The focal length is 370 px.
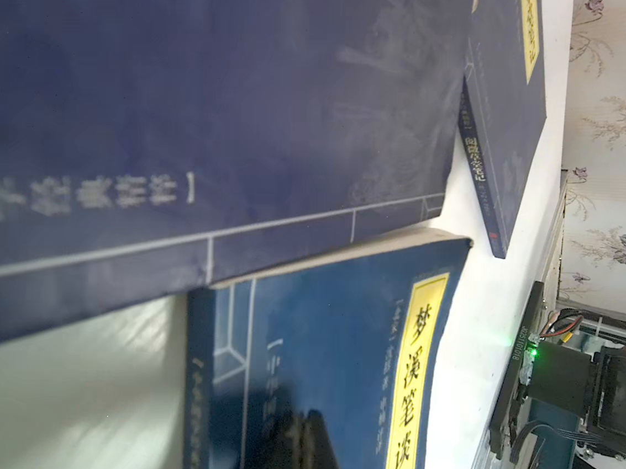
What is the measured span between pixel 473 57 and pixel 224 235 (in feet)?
0.47

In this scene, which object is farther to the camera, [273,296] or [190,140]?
[273,296]

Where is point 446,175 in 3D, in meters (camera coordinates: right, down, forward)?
(0.053, -0.022, 0.148)

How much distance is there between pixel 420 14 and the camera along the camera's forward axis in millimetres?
109

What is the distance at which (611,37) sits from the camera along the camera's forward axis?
502 mm

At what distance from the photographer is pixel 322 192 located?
8.6cm

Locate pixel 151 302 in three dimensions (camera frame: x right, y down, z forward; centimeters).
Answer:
(-2.8, 1.1, 6.5)

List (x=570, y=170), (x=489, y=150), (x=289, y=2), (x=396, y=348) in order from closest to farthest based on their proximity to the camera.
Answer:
(x=289, y=2) < (x=396, y=348) < (x=489, y=150) < (x=570, y=170)

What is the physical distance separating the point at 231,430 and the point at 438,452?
22.4cm

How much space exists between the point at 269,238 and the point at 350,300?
0.04 meters

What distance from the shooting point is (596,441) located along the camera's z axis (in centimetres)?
39.1

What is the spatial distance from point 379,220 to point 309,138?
4.0 cm

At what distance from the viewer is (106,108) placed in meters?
0.05

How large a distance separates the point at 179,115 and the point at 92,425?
5.1 cm

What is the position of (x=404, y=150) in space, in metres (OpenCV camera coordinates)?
(0.028, -0.025, 0.116)

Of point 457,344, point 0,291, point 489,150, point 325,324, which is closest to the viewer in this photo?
point 0,291

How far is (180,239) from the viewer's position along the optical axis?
6.1 cm

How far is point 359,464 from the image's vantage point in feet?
0.42

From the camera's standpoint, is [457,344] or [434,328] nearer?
[434,328]

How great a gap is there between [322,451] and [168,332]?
4.0cm

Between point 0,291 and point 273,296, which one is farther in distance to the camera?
point 273,296

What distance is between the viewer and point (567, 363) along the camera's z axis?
424 mm

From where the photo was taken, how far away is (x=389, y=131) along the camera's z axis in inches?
4.20
